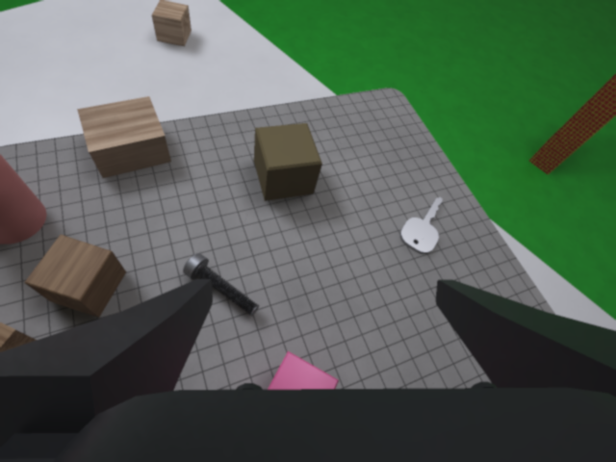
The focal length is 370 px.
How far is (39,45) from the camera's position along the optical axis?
301 millimetres

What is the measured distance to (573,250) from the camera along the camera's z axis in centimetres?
118.4

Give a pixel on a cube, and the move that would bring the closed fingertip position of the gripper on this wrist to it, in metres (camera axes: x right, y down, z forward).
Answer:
(286, 161), offset (-0.020, -0.067, 0.095)

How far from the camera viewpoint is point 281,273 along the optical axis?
0.766ft

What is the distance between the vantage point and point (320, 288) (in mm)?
233

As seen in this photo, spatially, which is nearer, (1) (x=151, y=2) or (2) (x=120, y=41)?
(2) (x=120, y=41)

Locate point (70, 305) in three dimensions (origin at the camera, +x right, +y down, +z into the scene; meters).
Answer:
(-0.127, 0.040, 0.196)

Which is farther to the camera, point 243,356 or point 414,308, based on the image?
point 414,308

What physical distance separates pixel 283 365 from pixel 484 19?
2193 millimetres

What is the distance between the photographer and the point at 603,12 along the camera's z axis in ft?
6.836

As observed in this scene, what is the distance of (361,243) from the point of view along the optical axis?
254 mm

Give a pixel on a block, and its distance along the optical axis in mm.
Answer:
(124, 136), 235 mm

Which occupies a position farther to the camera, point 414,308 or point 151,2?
point 151,2

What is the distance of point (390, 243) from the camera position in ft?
0.846

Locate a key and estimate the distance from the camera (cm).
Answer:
[421,231], 26.3 cm

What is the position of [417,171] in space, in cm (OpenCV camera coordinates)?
(8.8, -4.8, 29.6)

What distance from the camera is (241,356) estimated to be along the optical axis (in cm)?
20.5

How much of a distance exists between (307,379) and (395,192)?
0.537 feet

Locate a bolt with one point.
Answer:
[218, 284]

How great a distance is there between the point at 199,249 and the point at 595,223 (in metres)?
1.473

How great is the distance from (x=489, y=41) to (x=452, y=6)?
0.964ft
